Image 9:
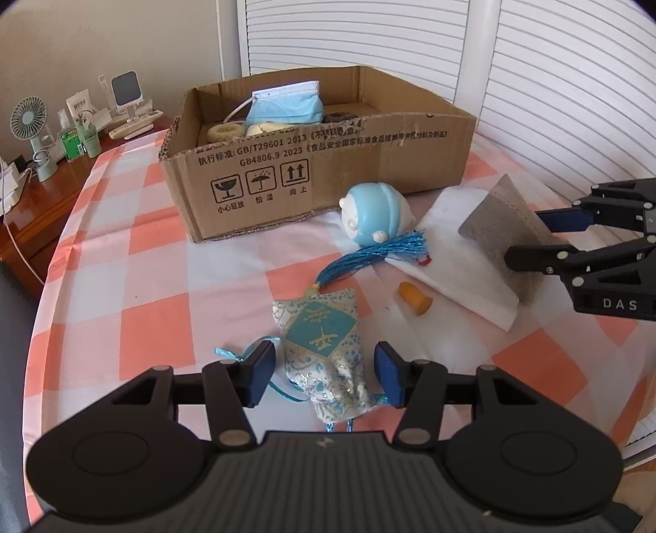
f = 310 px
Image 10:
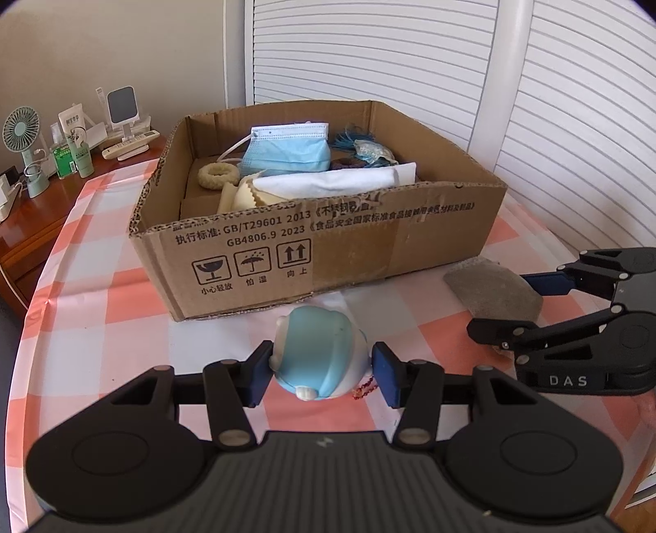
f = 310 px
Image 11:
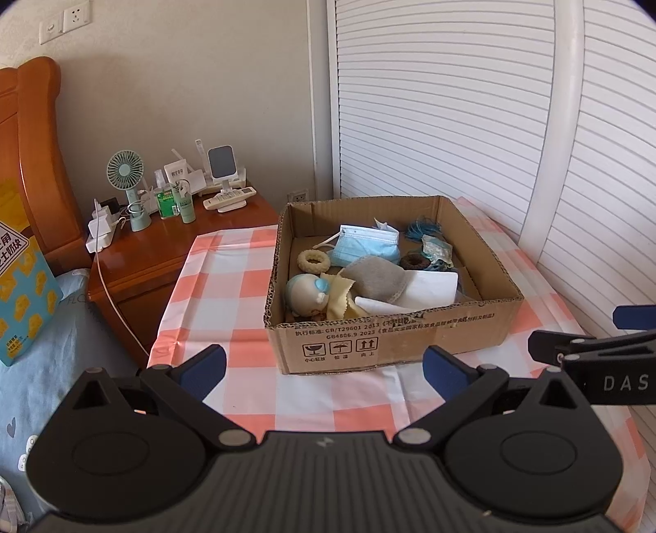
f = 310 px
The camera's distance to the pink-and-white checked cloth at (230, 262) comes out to 0.459 m.
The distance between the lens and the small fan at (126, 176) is 0.618 m.
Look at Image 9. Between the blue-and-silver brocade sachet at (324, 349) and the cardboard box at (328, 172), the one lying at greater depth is the cardboard box.
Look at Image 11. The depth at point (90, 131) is 0.625 m.
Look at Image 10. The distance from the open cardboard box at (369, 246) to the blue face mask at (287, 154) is 0.147 m.
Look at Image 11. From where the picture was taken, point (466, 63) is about 0.446 m away.
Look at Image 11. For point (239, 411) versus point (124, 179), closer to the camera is point (239, 411).
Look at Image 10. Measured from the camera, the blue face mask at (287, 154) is 0.279 m away.
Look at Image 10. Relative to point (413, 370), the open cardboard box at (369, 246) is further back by 0.092 m.
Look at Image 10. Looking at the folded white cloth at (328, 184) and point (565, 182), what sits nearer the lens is the folded white cloth at (328, 184).
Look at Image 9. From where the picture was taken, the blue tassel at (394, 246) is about 0.203 m away.
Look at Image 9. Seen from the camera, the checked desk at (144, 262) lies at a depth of 0.214 m.
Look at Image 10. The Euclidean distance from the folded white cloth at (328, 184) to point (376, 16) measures 0.512 m.
